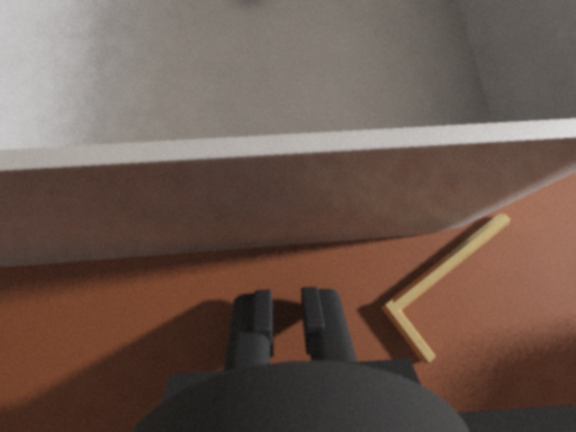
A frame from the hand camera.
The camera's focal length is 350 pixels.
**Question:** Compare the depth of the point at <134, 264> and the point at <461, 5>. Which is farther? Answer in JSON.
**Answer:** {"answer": "point at <461, 5>"}

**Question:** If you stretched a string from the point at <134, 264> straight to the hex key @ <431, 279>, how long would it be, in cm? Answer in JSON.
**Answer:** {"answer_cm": 10.6}

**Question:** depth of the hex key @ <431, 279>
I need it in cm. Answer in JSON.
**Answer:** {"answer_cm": 12.4}

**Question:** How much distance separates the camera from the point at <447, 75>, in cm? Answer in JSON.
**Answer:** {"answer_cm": 15.1}

